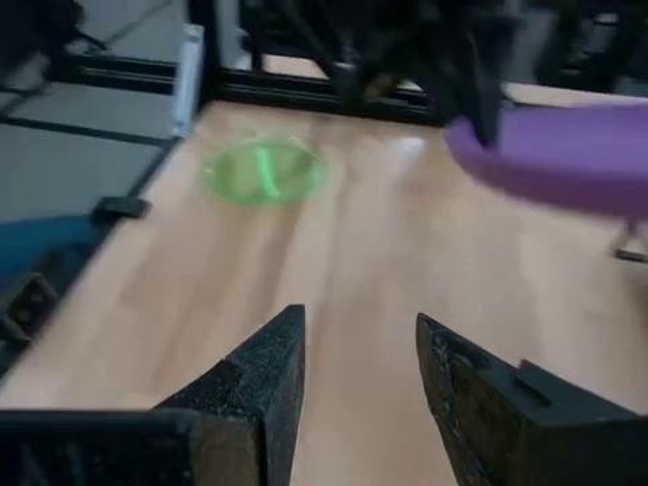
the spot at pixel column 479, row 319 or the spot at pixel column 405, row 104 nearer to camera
the spot at pixel column 479, row 319
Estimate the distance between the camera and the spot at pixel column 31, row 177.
about 68.4in
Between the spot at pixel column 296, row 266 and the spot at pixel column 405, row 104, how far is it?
about 13.4in
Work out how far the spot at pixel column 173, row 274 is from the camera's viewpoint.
about 16.2in
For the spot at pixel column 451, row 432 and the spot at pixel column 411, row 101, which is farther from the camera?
the spot at pixel column 411, row 101
